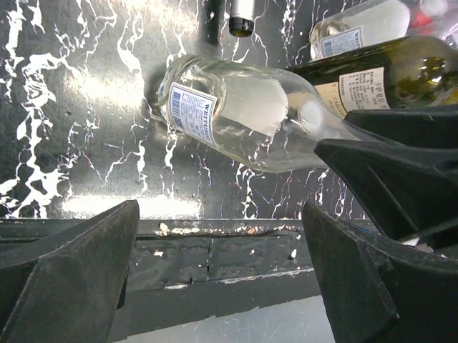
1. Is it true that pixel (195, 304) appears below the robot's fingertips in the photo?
Yes.
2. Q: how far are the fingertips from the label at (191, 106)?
0.122 metres.
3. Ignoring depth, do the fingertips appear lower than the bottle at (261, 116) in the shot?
Yes.
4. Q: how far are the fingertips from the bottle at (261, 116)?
0.090 metres.
